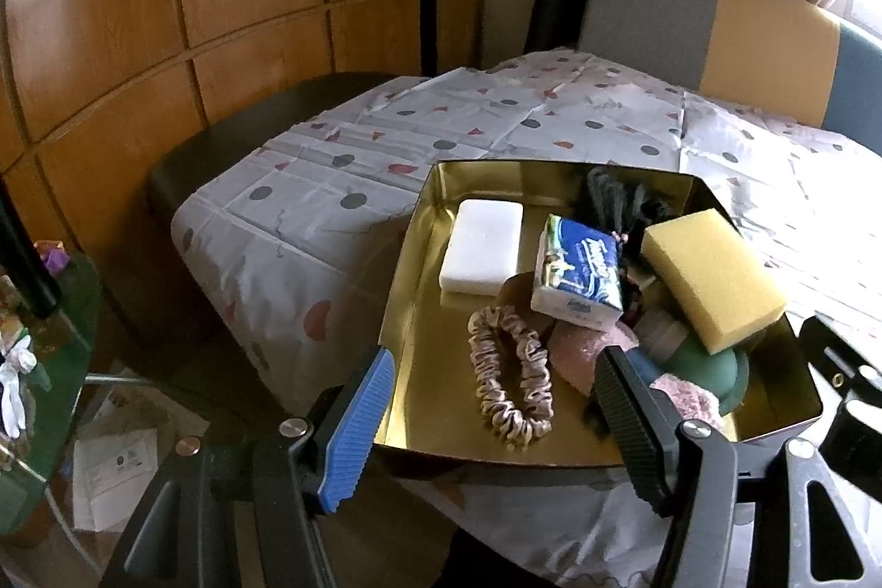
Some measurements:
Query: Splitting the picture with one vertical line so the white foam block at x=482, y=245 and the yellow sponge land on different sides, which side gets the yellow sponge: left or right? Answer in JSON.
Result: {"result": "right"}
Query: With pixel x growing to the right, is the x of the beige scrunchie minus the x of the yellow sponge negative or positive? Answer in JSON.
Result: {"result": "negative"}
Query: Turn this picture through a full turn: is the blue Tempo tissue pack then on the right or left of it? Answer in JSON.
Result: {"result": "right"}
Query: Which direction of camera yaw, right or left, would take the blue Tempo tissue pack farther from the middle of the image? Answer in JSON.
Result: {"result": "left"}
